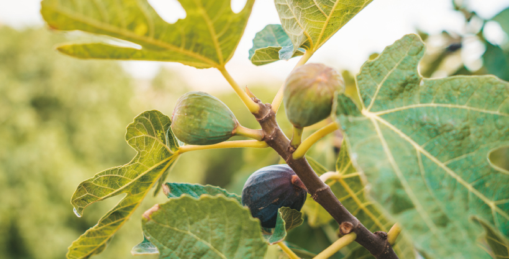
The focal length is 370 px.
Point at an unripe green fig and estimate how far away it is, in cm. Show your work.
Pixel: (202, 119)
Opposite edges: (173, 113), (236, 127)
Size in pixels = √((236 - 173)² + (127 - 113)²) = 65 px
Real size ≈ 4.6 cm
Depth = focal length × real size / size in pixels = 370 × 4.6 / 65 = 26.2 cm
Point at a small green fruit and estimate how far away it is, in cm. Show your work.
Pixel: (311, 94)
Opposite edges: (291, 123), (329, 67)
Size in pixels = √((329 - 291)² + (123 - 67)²) = 68 px
Real size ≈ 4.1 cm
Depth = focal length × real size / size in pixels = 370 × 4.1 / 68 = 22.3 cm
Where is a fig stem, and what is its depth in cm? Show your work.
Pixel: (224, 145)
Opposite edges: (178, 148), (266, 143)
Size in pixels = √((266 - 178)² + (148 - 143)²) = 88 px
Real size ≈ 6.5 cm
Depth = focal length × real size / size in pixels = 370 × 6.5 / 88 = 27.3 cm
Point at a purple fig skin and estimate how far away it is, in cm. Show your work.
Pixel: (273, 192)
Opposite edges: (247, 207), (299, 179)
Size in pixels = √((299 - 247)² + (207 - 179)²) = 59 px
Real size ≈ 4.7 cm
Depth = focal length × real size / size in pixels = 370 × 4.7 / 59 = 29.5 cm
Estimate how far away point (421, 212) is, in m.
0.192
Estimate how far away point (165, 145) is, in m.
0.305
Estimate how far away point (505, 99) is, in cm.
22.8
